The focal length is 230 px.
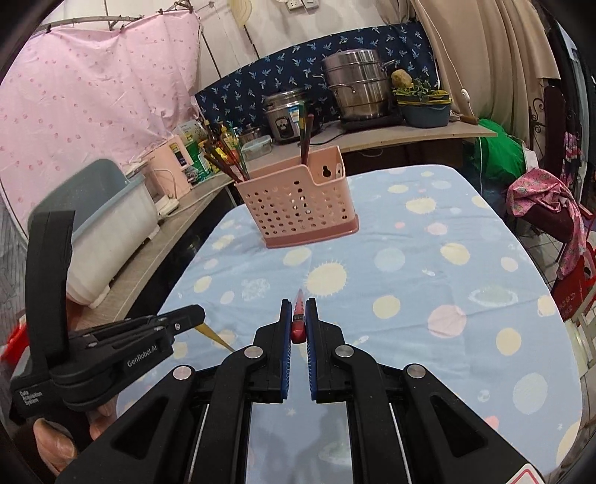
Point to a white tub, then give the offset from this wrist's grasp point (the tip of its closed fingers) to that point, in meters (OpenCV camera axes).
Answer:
[108, 223], offset (-0.475, -0.102, 0.295)

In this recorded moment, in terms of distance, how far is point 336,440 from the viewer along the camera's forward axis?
0.164 metres

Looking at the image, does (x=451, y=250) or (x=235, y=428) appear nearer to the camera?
(x=235, y=428)

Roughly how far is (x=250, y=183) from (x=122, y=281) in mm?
412

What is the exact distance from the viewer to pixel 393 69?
33.84 inches

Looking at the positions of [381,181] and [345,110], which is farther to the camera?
[345,110]

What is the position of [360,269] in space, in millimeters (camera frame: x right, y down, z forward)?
(89, 29, 329)

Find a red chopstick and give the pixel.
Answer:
(298, 317)

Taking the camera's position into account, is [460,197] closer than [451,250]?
No

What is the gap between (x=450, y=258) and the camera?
10.97 inches

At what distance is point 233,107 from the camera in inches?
47.18

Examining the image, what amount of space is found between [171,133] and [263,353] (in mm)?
1409

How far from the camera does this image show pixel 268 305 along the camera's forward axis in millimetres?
340

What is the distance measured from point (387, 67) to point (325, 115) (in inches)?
19.24

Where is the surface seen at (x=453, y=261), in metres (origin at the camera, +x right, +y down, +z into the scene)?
(0.217, 0.016, 0.273)

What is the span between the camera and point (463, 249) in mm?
281

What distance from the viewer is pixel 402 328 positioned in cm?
23.6

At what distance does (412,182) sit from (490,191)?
2.369 ft

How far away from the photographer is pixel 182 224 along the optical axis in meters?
0.574
